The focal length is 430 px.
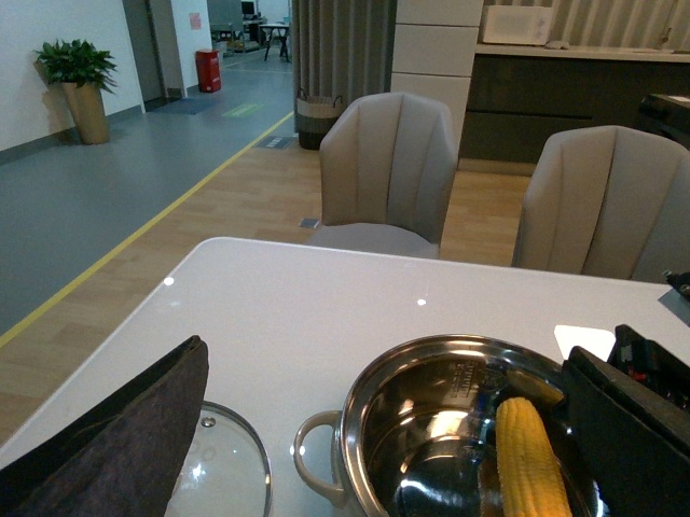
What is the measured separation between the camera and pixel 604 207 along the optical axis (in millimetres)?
1155

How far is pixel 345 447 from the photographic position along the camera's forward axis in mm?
321

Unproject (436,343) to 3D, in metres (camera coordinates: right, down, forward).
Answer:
(0.089, 0.076, 0.416)

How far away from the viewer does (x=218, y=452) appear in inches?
18.39

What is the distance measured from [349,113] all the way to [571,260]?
33.19 inches

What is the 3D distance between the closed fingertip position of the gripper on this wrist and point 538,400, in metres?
0.350

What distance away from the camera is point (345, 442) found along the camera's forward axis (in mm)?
325

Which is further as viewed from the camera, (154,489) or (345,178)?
(345,178)

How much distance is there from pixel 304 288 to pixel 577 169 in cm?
83.1

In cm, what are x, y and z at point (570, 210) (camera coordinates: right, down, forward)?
(61.5, -14.7, 116.1)

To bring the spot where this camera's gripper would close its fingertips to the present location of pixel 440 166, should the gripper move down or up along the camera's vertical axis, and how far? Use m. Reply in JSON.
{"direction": "up", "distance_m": 0.338}

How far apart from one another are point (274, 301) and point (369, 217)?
3.177ft

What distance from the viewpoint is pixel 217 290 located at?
2.440ft

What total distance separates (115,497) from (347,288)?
0.691m

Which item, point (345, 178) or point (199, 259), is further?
point (345, 178)

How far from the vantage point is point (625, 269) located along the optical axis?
1.172 meters

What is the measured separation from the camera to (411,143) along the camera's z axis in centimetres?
144.2

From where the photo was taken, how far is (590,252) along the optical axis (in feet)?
3.977

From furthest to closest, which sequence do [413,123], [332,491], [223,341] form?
1. [413,123]
2. [223,341]
3. [332,491]

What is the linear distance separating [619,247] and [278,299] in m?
0.968

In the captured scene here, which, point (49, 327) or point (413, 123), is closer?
point (413, 123)

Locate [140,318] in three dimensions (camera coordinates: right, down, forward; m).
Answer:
(-0.319, 0.084, 0.672)

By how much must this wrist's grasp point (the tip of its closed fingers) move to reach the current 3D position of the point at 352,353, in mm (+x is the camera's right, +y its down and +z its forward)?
(2, 105, 512)

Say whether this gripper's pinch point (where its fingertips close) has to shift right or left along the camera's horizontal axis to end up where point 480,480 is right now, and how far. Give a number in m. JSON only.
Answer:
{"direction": "right", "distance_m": 0.118}

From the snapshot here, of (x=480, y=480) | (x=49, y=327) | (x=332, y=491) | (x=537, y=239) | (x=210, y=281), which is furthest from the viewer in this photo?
(x=49, y=327)

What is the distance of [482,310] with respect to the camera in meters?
0.709

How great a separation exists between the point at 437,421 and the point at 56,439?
0.399 meters
